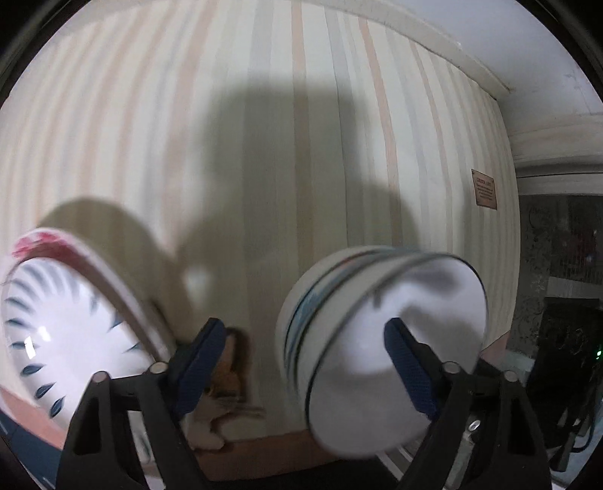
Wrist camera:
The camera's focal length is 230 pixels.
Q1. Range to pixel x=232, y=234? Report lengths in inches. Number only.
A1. 6.1

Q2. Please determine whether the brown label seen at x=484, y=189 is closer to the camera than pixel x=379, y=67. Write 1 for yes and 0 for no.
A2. 0

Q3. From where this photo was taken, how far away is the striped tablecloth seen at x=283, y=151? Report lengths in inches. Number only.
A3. 6.4

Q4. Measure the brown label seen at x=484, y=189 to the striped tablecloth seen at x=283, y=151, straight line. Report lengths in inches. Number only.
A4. 11.2

